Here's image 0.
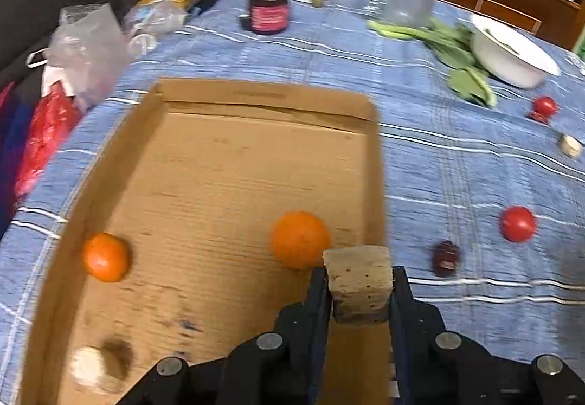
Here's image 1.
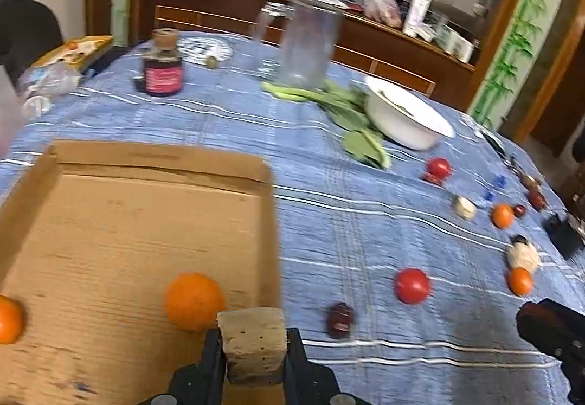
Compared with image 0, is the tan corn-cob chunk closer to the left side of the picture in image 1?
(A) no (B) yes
(B) yes
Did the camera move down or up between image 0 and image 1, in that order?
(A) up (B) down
(A) up
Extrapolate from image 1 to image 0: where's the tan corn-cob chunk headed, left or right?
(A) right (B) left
(A) right
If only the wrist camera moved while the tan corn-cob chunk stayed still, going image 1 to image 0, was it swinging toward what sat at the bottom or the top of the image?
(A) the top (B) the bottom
(B) the bottom
